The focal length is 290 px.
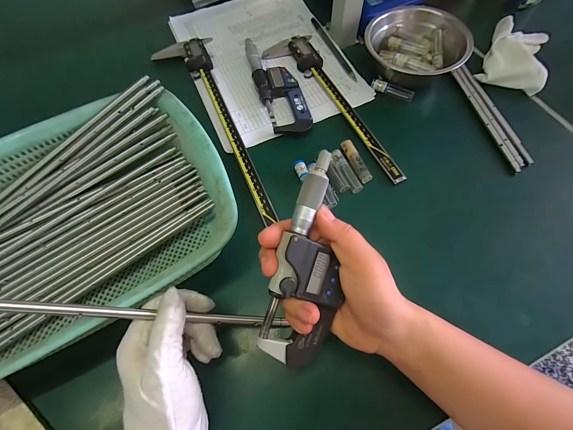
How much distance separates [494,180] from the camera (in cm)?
34.0

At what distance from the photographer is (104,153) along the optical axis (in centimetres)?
30.6

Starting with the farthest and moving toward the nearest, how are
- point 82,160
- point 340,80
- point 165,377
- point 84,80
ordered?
point 84,80
point 340,80
point 82,160
point 165,377

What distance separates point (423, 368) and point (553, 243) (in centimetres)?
23.1

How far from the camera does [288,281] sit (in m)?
0.20

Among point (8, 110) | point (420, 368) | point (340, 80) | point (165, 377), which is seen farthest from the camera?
point (8, 110)

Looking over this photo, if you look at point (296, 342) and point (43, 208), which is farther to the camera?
point (43, 208)

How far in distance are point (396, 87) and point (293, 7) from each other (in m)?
0.23

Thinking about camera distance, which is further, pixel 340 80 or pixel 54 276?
pixel 340 80

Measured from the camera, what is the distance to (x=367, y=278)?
0.637 feet

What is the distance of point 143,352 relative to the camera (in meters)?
0.20

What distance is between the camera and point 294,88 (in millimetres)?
379

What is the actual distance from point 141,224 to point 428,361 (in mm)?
287

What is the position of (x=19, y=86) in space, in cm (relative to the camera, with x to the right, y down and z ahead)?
(-56.9, -27.5, 60.9)

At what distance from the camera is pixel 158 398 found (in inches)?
7.21

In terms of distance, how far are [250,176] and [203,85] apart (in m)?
0.17

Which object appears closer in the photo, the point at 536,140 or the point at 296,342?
the point at 296,342

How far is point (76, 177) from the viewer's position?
1.007 ft

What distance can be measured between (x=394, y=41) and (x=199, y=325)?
1.396 ft

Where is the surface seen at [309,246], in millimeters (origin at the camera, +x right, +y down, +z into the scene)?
(16, 22, 199)

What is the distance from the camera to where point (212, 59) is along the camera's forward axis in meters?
0.42

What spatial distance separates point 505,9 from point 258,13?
390mm

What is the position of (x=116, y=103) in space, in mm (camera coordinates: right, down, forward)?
(-174, -114, 291)
